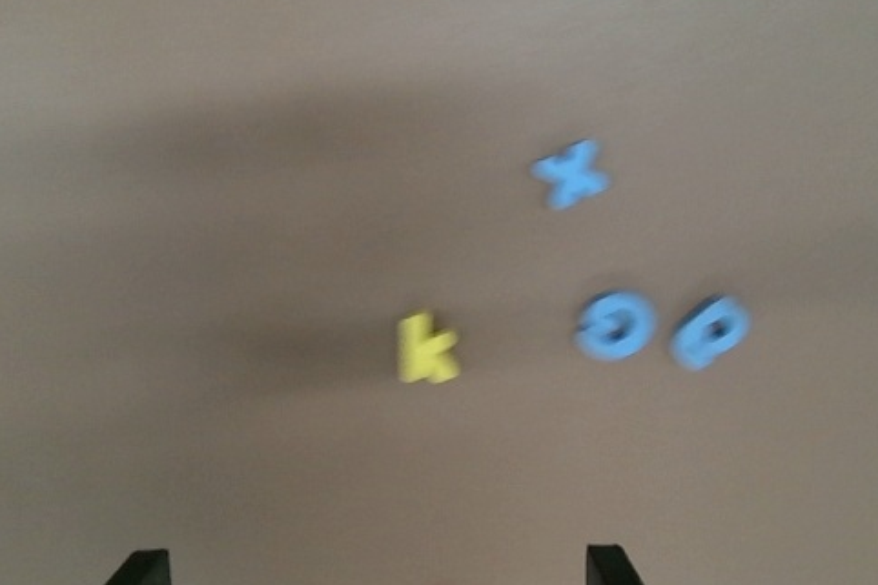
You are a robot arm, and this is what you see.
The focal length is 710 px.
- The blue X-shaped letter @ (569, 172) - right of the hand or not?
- yes
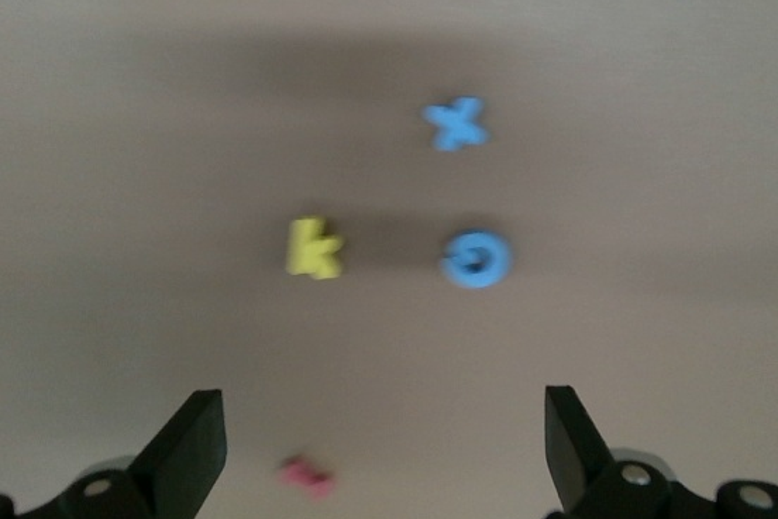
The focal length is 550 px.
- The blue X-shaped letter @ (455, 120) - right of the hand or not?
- yes
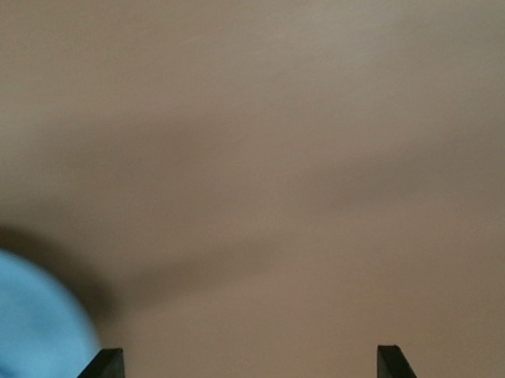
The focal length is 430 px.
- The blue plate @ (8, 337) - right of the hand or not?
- no
